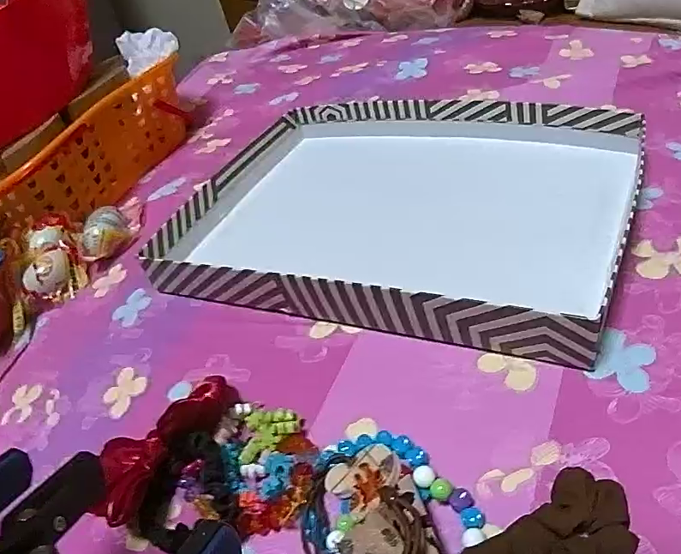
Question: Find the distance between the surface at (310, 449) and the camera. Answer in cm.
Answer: 23.6

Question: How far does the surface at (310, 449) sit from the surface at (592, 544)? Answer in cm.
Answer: 13.2

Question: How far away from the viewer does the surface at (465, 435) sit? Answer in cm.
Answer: 22.7

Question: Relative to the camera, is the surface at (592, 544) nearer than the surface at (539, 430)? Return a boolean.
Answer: true

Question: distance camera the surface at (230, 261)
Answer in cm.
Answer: 39.8

